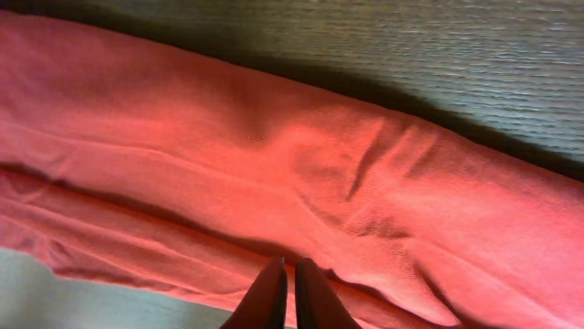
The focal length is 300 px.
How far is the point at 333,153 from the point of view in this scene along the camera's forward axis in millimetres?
114

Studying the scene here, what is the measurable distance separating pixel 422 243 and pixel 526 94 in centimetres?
7.1

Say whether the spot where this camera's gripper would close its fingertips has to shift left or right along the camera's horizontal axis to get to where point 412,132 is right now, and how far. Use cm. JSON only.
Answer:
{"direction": "right", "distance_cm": 4.4}

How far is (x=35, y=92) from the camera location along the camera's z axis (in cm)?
12.3

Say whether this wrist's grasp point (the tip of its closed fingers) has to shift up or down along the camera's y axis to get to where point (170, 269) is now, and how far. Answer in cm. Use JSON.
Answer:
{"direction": "down", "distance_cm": 2.4}

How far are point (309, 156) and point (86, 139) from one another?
103 mm

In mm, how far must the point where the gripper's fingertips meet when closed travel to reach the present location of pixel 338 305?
34

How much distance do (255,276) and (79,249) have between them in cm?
10.5

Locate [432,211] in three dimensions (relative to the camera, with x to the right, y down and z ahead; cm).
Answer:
(5.9, 2.0, 12.2)

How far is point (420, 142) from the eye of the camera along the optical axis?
0.105 meters

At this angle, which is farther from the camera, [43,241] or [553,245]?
[43,241]

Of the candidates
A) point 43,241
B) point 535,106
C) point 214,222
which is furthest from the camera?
point 43,241

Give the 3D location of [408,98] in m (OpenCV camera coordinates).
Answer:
(0.045, -0.025, 0.111)

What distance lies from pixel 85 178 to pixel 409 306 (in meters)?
0.178

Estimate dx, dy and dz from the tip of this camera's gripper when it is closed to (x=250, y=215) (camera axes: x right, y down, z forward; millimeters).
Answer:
(-19, -9, 52)

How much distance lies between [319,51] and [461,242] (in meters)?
0.102

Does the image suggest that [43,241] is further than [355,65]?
Yes

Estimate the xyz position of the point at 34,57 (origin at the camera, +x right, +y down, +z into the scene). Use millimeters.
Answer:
(-103, -43, 118)

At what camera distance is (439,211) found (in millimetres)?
121

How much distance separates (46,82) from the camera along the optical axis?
0.396 feet

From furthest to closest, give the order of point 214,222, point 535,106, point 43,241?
point 43,241
point 214,222
point 535,106

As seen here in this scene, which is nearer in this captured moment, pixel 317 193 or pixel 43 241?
pixel 317 193

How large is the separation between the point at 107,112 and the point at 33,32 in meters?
0.041

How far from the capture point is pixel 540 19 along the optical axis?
0.091 metres

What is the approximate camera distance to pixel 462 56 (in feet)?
0.328

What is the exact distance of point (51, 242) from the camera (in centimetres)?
18.3

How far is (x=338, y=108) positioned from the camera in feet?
0.354
